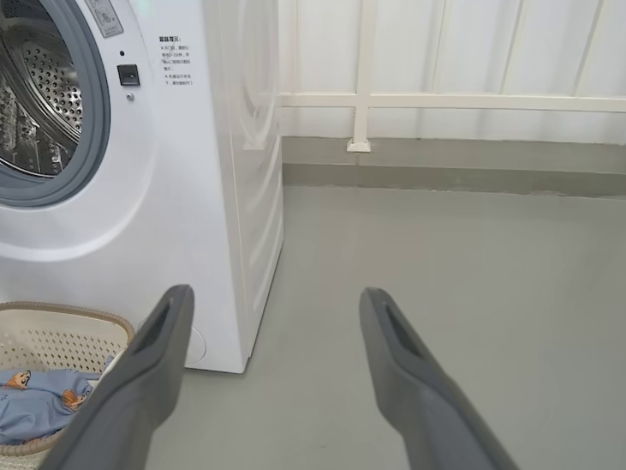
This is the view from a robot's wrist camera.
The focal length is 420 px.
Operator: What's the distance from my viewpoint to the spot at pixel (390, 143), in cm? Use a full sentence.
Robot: The spot at pixel (390, 143) appears at a camera distance of 135.2 centimeters.
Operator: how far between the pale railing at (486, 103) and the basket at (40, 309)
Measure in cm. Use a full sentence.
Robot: The segment joining the pale railing at (486, 103) and the basket at (40, 309) has a length of 116.0 centimeters.
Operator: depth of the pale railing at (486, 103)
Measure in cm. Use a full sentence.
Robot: The pale railing at (486, 103) has a depth from the camera of 120.5 centimeters.
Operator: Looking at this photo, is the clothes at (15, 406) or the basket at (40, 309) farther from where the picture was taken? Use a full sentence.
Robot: Of the pair the clothes at (15, 406) and the basket at (40, 309), the one farther out is the basket.
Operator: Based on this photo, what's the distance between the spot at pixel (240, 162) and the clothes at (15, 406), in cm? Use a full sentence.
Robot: The 3D distance between the spot at pixel (240, 162) and the clothes at (15, 406) comes to 40.7 centimeters.
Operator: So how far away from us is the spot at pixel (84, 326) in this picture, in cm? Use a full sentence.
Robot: Looking through the camera, the spot at pixel (84, 326) is about 59.8 centimeters away.
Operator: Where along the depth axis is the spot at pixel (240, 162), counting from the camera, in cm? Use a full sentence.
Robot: In this image, the depth of the spot at pixel (240, 162) is roughly 54.5 centimeters.
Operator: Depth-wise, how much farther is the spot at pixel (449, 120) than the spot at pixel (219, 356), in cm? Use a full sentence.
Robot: The spot at pixel (449, 120) is more remote from the camera than the spot at pixel (219, 356) by 73.6 centimeters.
